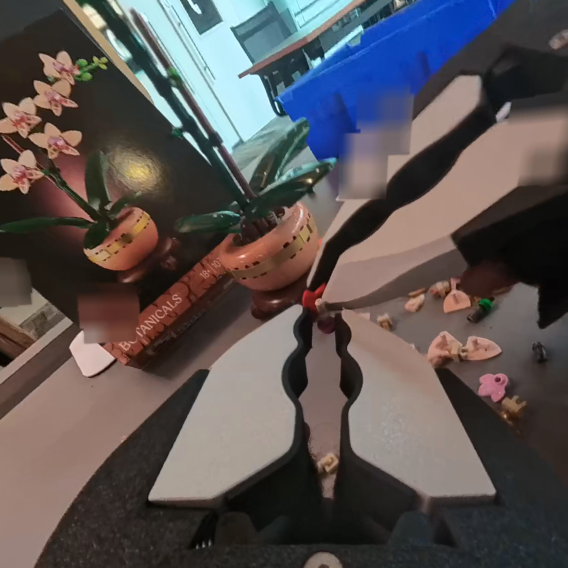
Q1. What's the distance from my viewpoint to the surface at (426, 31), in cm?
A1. It's about 37 centimetres away.

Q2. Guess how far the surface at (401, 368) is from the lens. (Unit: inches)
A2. The depth is 3 inches.

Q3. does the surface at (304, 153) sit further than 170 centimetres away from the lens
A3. Nope

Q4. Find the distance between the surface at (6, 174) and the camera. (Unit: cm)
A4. Roughly 33 centimetres.

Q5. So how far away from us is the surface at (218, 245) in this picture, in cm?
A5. It's 35 centimetres away.

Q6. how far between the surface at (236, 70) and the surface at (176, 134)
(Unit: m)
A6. I get 5.50 metres.

